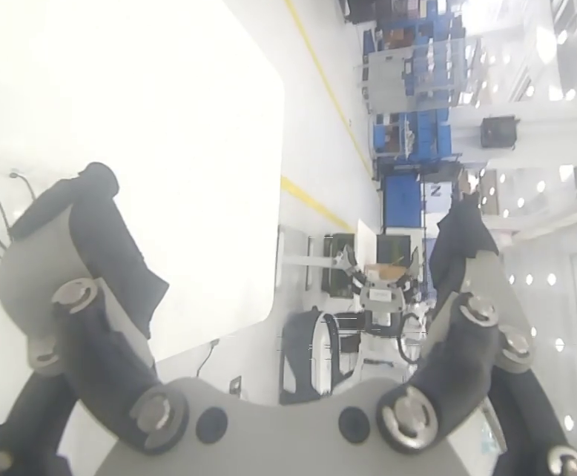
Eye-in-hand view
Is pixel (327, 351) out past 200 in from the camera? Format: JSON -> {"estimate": false}
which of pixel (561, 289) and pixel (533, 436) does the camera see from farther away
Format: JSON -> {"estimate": "pixel (561, 289)"}
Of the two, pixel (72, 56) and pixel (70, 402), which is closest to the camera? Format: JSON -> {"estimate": "pixel (70, 402)"}
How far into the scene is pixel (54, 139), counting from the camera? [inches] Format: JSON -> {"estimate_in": 12.1}
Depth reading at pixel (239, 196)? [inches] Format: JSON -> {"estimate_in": 25.0}
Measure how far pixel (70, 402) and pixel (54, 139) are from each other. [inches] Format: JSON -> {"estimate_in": 12.3}
